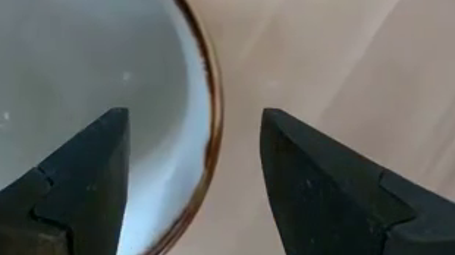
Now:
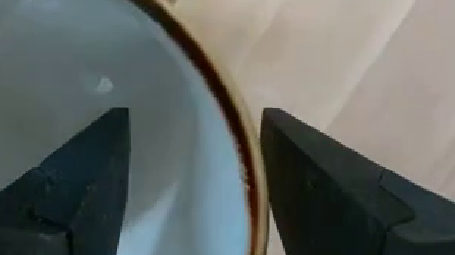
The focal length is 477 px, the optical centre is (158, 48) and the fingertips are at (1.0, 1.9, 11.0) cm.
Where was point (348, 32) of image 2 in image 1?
[339, 30]
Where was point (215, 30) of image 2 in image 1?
[223, 27]
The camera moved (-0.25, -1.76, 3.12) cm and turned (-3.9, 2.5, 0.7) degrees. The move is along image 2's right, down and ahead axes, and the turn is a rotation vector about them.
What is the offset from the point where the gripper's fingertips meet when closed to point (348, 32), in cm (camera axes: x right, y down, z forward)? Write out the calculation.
Same point in image 1: (339, 30)
Lens distortion: small
Without the rotation = (339, 30) rotated by (3.9, -2.5, -0.7) degrees = (316, -4)
Shift in y = -4 - 32 = -36 px
Pixels from centre = -4 - 48 = -52 px
Depth = (focal length * move down - pixels from centre * move ahead) / shift = (477 * (-1.76) - (-52) * 3.12) / (-36) = (-839.52 - (-162.24)) / (-36) = -677.28 / (-36) = 18.8 cm
Right of the camera = (x - centre x) * depth / focal length = (348 - 158) * 18.8 / 477 = 7.5 cm
Down from the camera = (y - centre y) * depth / focal length = (32 - 48) * 18.8 / 477 = -0.6 cm
Offset = (right, down, depth) - fingertips = (7.5, -0.6, 18.8) - (1.0, 1.9, 11.0) = (6.5, -2.5, 7.8) cm
If I closed now, would that point be between the fingertips? no
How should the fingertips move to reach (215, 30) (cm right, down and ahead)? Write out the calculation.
Same point in image 1: (223, 27)
Lens distortion: small
Without the rotation = (223, 27) rotated by (3.9, -2.5, -0.7) degrees = (202, -6)
Shift in y = -6 - 30 = -36 px
Pixels from centre = -6 - 48 = -54 px
Depth = (focal length * move down - pixels from centre * move ahead) / shift = (477 * (-1.76) - (-54) * 3.12) / (-36) = (-839.52 - (-168.48)) / (-36) = -671.04 / (-36) = 18.6 cm
Right of the camera = (x - centre x) * depth / focal length = (215 - 158) * 18.6 / 477 = 2.2 cm
Down from the camera = (y - centre y) * depth / focal length = (30 - 48) * 18.6 / 477 = -0.7 cm
Offset = (right, down, depth) - fingertips = (2.2, -0.7, 18.6) - (1.0, 1.9, 11.0) = (1.2, -2.6, 7.6) cm
If I closed now, would that point be between the fingertips? no
